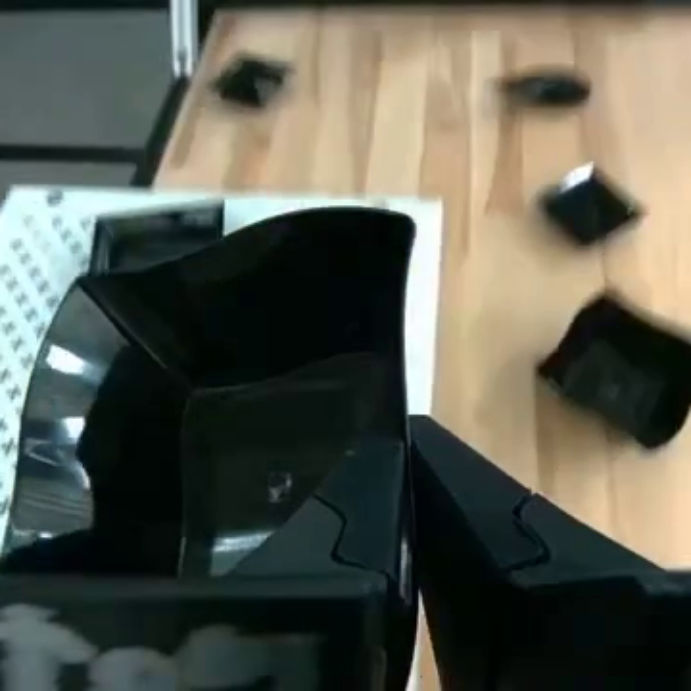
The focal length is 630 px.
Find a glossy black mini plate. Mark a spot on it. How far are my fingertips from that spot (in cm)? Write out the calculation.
Where the fingertips would meet: pixel (417, 447), depth ≈ 10.9 cm
Glossy black mini plate: pixel (586, 208), depth ≈ 48.6 cm
Forward = object depth − fingertip depth = 48.6 − 10.9 = 37.7 cm
Right of the fingertips ≈ 16.9 cm
Down from the fingertips ≈ -12.2 cm
Distance = √(forward² + right² + down²) = √(37.7² + 16.9² + (-12.2)²) = 43.1 cm
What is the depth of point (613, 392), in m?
0.413
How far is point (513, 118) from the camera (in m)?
0.559
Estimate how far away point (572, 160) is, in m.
0.528
